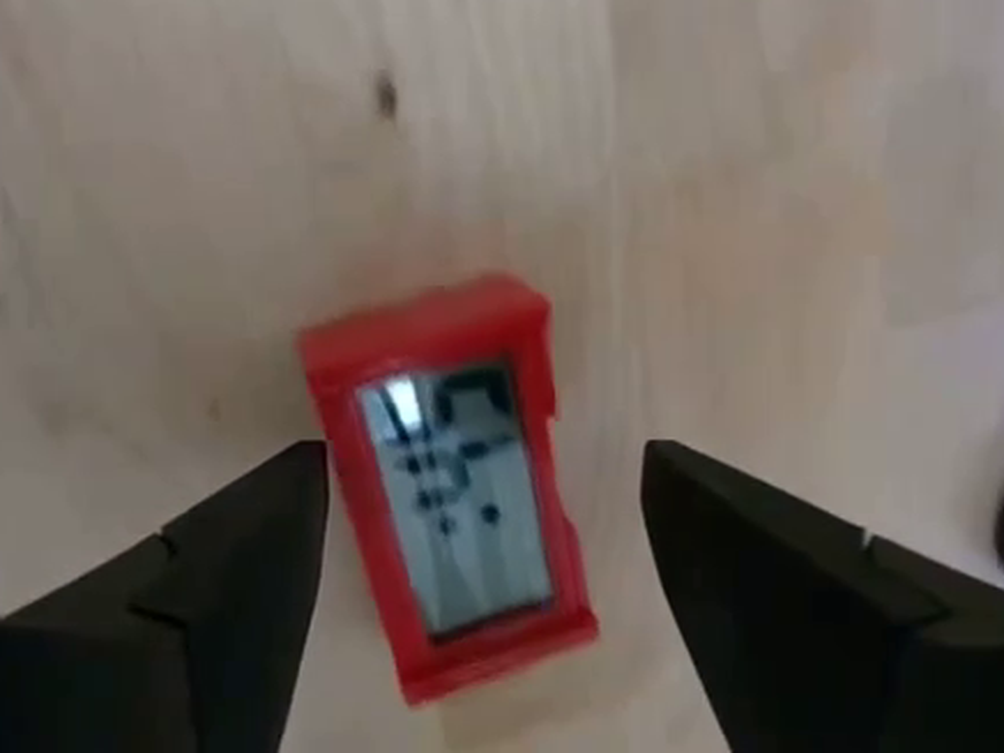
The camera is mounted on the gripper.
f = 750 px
0.01 m: is the grey digit display at (440, 415) wider than that? Format: JSON -> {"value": true}
What's the distance between the grey digit display at (440, 415) and the red timer at (431, 364)? Give it in meters. Format: JSON -> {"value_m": 0.008}
Give me a length estimate for the red timer at (431, 364). Give it in meters. Format: JSON -> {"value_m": 0.062}
Give your best guess for how wide the red timer at (431, 364) is. Give it in meters. Format: JSON -> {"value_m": 0.031}
Distance of the red timer at (431, 364) from the lens? Give it in meters. Format: JSON -> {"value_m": 0.105}
the depth at the grey digit display at (440, 415)? Give it in meters. Format: JSON -> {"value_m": 0.108}
